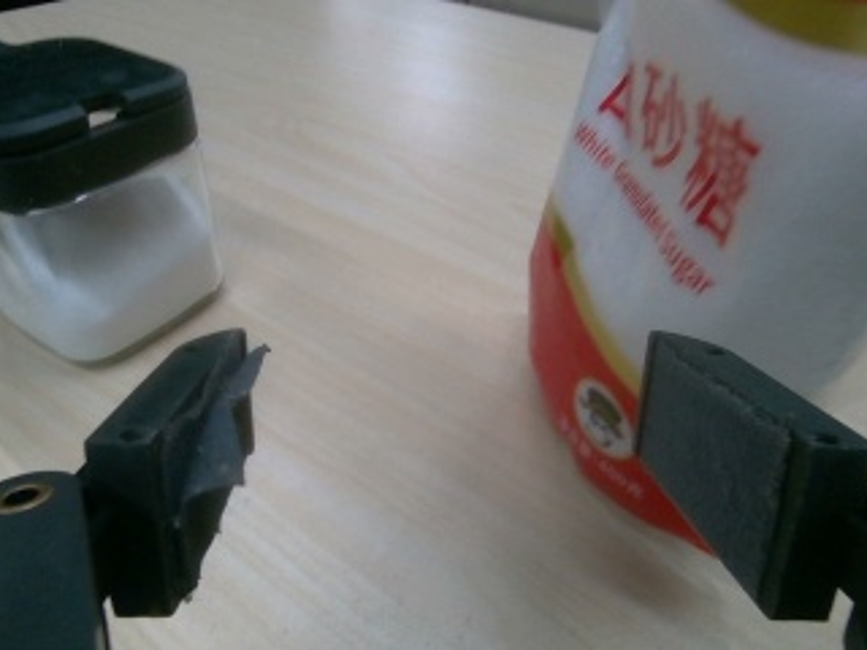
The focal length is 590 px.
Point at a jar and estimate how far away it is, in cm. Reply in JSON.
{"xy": [44, 125], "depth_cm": 15.9}
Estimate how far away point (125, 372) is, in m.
0.21
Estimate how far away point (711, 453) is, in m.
0.08
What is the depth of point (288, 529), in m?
0.17
